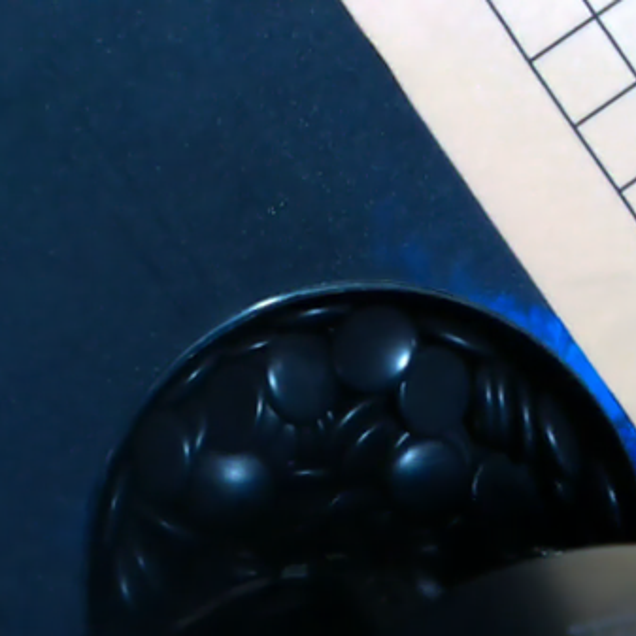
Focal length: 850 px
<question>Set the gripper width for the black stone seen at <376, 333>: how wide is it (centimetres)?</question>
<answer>1.9 centimetres</answer>
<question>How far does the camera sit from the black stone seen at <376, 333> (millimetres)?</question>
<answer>200 millimetres</answer>
